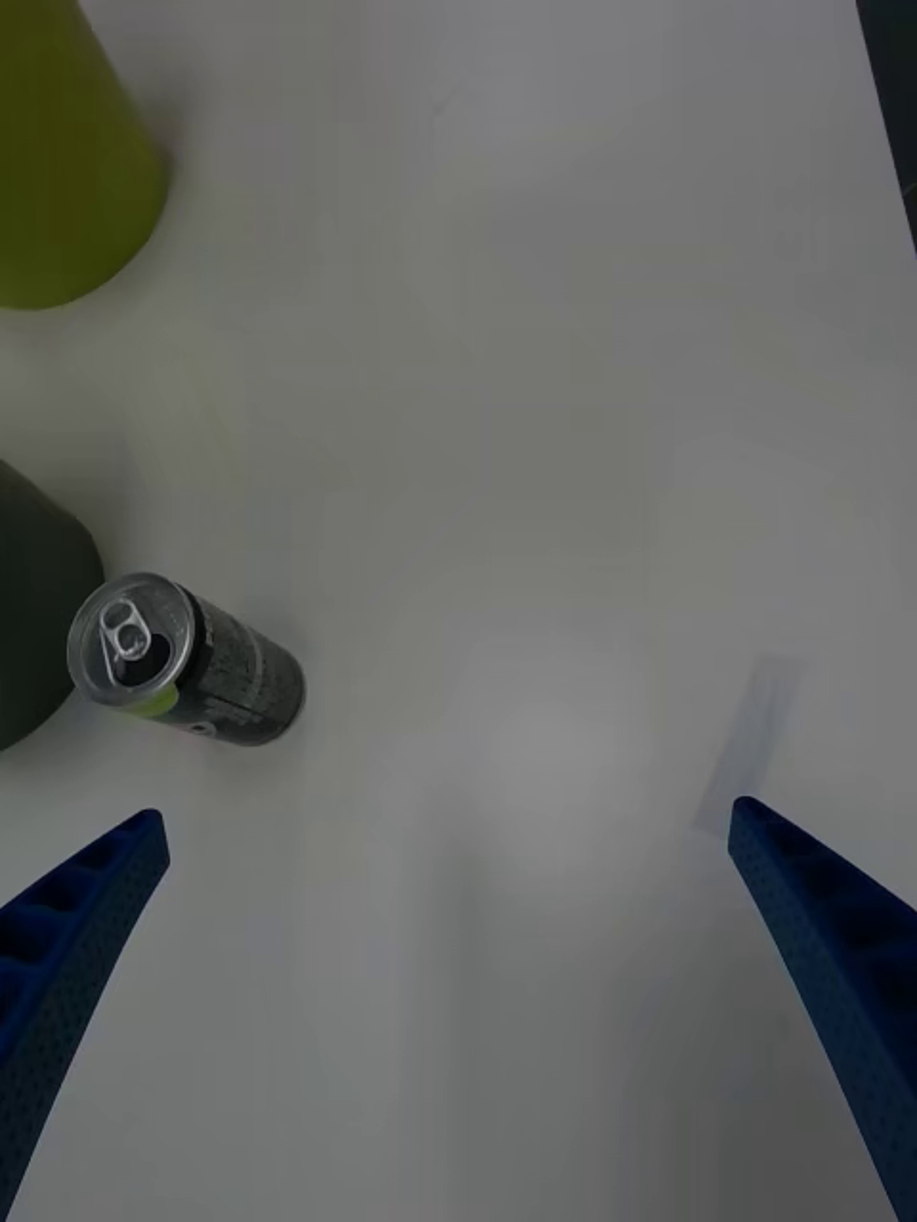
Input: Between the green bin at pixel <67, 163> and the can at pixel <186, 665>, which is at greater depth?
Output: The green bin is further.
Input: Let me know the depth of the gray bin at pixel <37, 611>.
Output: The camera is 35.3 centimeters from the gray bin at pixel <37, 611>.
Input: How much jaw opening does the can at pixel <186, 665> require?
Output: My estimate is 5.0 centimeters.
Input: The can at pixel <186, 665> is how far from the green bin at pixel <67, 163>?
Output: Approximately 32.8 centimeters.
